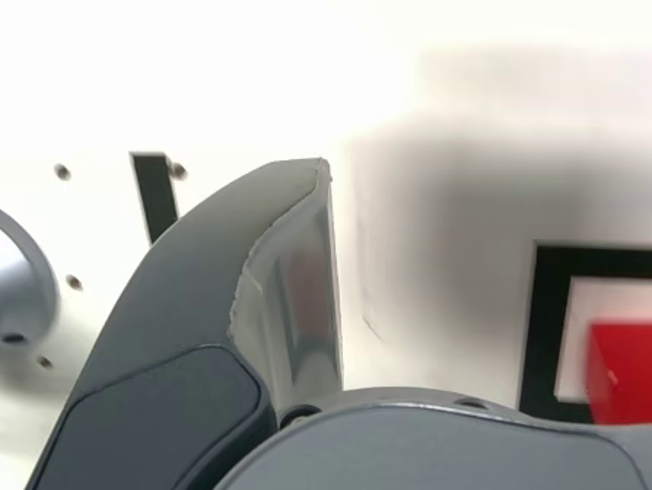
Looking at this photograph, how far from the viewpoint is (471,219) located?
25.7 cm

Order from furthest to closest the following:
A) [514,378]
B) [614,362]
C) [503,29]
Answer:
[514,378], [614,362], [503,29]

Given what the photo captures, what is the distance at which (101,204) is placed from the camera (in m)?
0.292

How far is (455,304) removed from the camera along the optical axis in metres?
0.279

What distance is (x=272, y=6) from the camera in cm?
23.1

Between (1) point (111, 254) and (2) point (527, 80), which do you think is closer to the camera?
(2) point (527, 80)

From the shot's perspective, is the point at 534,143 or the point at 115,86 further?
the point at 115,86

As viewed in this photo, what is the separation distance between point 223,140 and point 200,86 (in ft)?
0.087

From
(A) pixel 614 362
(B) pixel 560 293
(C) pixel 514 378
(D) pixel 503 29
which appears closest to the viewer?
(D) pixel 503 29

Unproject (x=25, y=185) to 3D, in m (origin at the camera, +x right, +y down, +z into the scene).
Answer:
(-0.158, -0.031, 0.296)

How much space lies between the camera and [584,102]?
8.85 inches

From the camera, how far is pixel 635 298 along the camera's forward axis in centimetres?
26.0

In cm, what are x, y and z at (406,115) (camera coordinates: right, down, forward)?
(3.4, -5.5, 24.1)

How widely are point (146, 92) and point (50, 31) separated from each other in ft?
0.170

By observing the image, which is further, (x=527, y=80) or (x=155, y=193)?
(x=155, y=193)

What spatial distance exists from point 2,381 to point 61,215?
0.144 m

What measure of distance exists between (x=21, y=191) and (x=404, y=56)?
0.212 meters

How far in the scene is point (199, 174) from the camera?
0.895 ft

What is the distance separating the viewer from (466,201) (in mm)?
254

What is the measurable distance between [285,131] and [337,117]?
25 mm

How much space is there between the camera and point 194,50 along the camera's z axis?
0.805 feet

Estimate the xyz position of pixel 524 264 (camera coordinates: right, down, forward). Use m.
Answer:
(0.091, 0.009, 0.262)

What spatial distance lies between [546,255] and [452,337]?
0.062m
